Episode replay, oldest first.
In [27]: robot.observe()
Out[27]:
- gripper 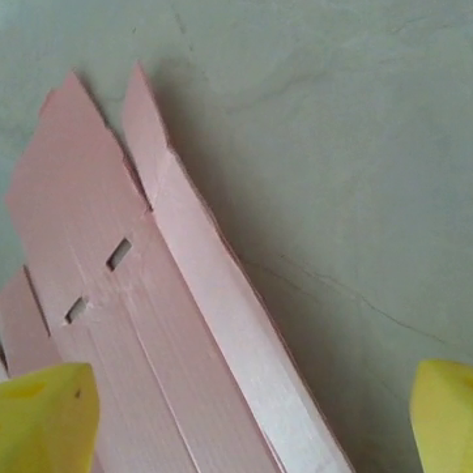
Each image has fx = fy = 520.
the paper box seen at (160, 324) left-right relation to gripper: left
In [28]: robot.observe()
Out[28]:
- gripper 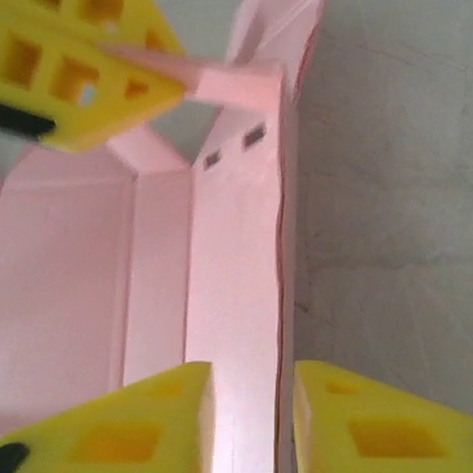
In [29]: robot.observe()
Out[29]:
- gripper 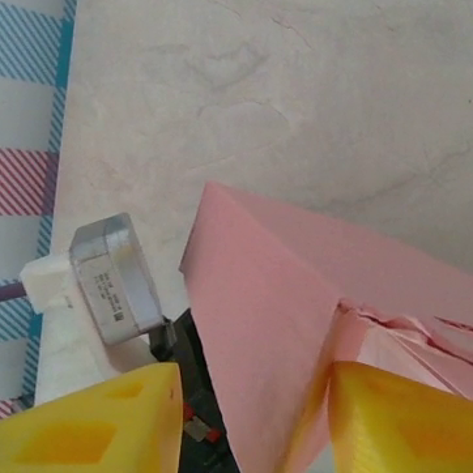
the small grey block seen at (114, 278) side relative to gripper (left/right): left
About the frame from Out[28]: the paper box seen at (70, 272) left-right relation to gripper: left
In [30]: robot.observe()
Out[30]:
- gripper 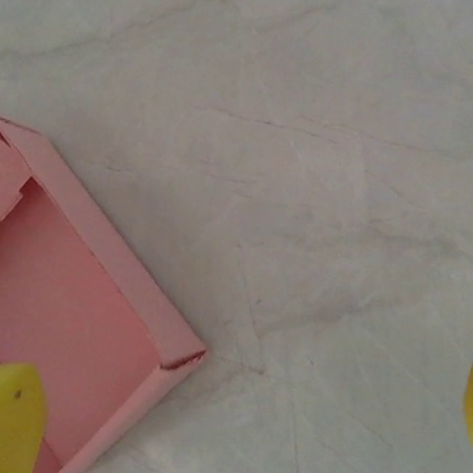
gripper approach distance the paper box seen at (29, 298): 152 millimetres
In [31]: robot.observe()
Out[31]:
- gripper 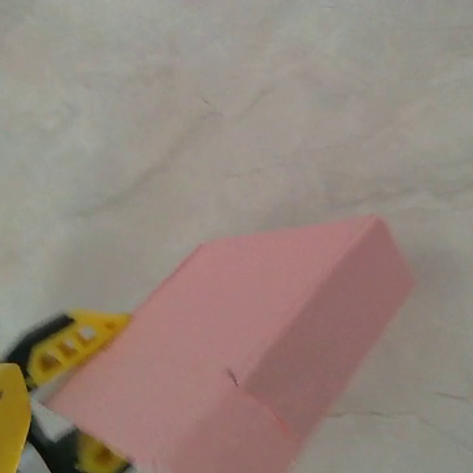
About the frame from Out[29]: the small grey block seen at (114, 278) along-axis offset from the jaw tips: 87 millimetres
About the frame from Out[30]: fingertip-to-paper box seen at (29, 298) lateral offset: left: 117 millimetres
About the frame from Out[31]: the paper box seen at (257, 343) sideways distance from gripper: right: 3 millimetres
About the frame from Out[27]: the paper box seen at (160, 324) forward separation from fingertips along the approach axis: 87 millimetres
